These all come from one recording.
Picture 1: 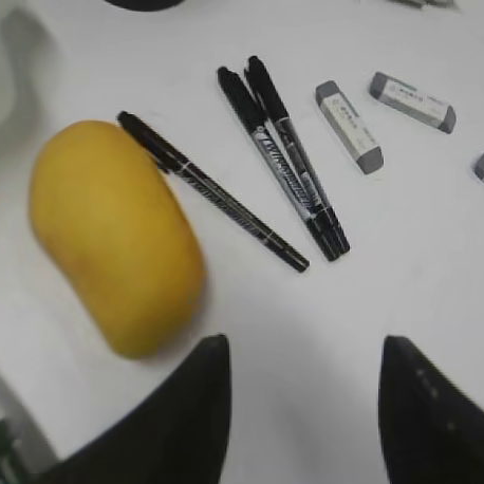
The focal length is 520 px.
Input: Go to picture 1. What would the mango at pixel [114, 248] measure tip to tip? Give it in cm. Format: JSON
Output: {"result_cm": 11.0}
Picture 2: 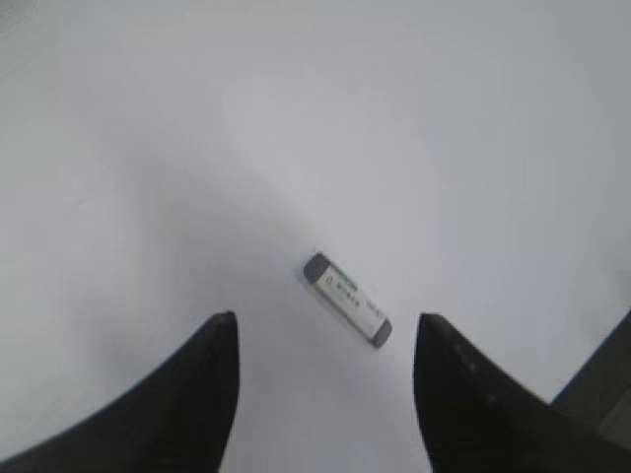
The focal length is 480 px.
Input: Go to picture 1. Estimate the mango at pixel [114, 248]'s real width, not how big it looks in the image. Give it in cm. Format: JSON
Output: {"result_cm": 6.2}
